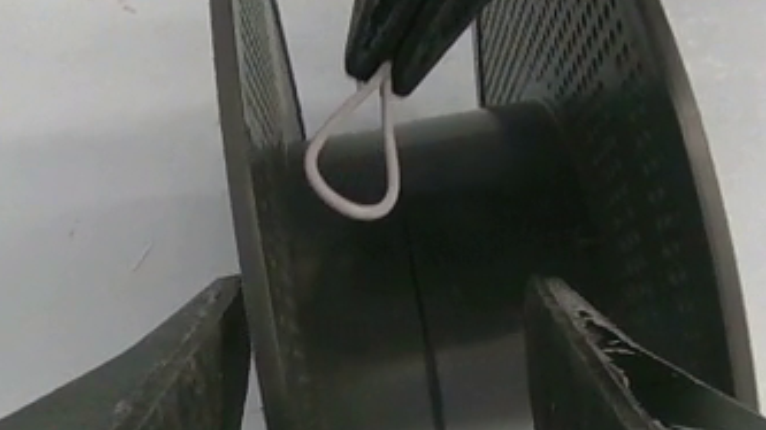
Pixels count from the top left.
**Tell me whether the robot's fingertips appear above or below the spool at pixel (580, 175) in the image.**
Below

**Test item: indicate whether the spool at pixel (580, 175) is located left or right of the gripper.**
Right

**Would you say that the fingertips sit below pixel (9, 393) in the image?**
No

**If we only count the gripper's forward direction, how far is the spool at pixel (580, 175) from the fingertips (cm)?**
4.3 cm

